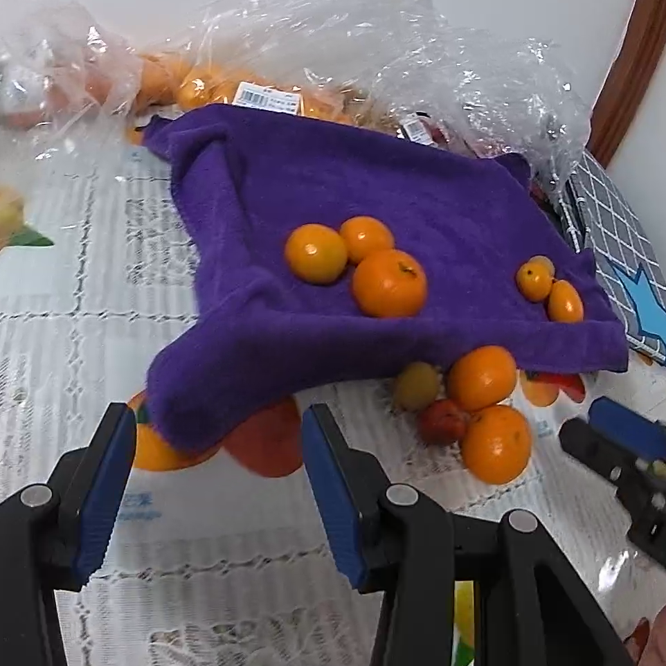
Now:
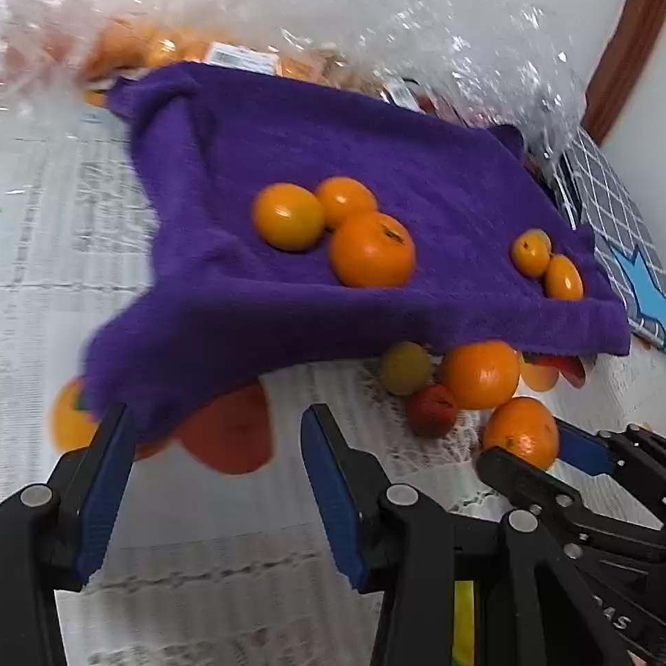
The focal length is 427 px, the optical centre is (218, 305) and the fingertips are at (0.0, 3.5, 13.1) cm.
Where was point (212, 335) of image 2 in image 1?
[255, 361]
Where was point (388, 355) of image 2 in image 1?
[403, 375]
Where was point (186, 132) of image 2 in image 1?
[223, 175]
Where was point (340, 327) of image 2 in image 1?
[362, 352]
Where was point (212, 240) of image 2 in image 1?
[252, 278]
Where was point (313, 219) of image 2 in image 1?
[338, 256]
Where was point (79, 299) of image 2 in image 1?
[135, 327]
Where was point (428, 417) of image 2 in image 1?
[437, 429]
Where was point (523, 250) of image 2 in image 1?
[527, 276]
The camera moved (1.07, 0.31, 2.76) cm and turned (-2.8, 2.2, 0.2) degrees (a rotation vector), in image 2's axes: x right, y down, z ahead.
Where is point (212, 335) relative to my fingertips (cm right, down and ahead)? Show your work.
Same point in image 1: (255, 361)
Lens distortion: small
With the camera's turn undone = (255, 361) rotated by (2.8, -2.2, -0.2) degrees = (239, 340)
Shift in x = 239 - 212 = 27 px
Pixels from centre = 239 - 218 = 21 px
Depth = (focal length * move right - pixels from centre * move ahead) / shift = (427 * 1.07 - 21 * 2.76) / 27 = (456.89 - 57.96) / 27 = 398.93 / 27 = 14.8 cm
Right of the camera = (x - centre x) * depth / focal length = (212 - 218) * 14.8 / 427 = -0.2 cm
Down from the camera = (y - centre y) * depth / focal length = (335 - 305) * 14.8 / 427 = 1.0 cm
From the fingertips = (right, down, depth) - fingertips = (-0.2, 1.0, 14.8) - (0.0, 3.5, 13.1) = (-0.2, -2.5, 1.7) cm
If I closed now, would that point be between the fingertips? no
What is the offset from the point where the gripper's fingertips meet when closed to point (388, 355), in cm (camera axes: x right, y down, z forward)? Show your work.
Same point in image 1: (403, 375)
Lens distortion: too large to triangulate
Estimated depth ~ 17.0 cm
Right of the camera ~ 7.2 cm
Down from the camera ~ 2.1 cm
From the fingertips = (right, down, depth) - fingertips = (7.2, 2.1, 17.0) - (0.0, 3.5, 13.1) = (7.2, -1.4, 3.9) cm
If I closed now, would that point be between the fingertips? no
